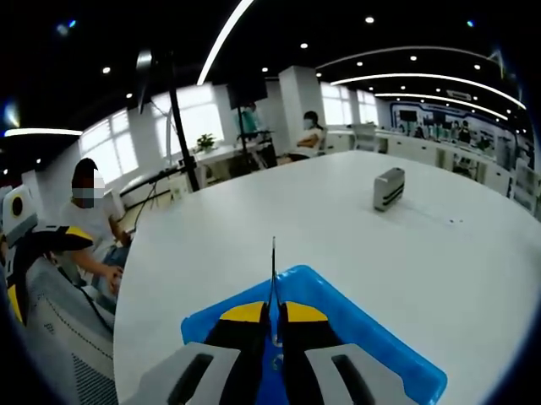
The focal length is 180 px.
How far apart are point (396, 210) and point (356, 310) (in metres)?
0.289

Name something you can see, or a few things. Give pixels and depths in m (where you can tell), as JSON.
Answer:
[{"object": "container", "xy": [363, 333], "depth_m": 0.096}, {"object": "tweezers", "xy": [272, 268]}]

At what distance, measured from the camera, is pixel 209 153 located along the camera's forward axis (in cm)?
234.3

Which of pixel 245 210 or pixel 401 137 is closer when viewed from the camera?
pixel 245 210

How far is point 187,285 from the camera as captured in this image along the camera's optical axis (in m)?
0.216

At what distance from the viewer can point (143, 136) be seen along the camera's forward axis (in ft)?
9.270

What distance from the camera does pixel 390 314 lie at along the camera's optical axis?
0.133m

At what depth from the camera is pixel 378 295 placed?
15.9cm

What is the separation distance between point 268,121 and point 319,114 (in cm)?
129.0

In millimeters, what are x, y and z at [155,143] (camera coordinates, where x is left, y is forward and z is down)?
(2538, 3038, -1622)

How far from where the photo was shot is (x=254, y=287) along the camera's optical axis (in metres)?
0.143

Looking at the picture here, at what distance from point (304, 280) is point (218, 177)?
3118mm

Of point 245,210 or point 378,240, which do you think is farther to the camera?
point 245,210

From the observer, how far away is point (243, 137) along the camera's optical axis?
1.629 metres

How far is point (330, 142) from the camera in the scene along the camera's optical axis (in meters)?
3.065

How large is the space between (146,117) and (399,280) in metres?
4.468

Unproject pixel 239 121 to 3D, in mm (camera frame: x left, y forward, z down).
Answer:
(324, 1563, -955)

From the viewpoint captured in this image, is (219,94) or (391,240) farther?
(219,94)
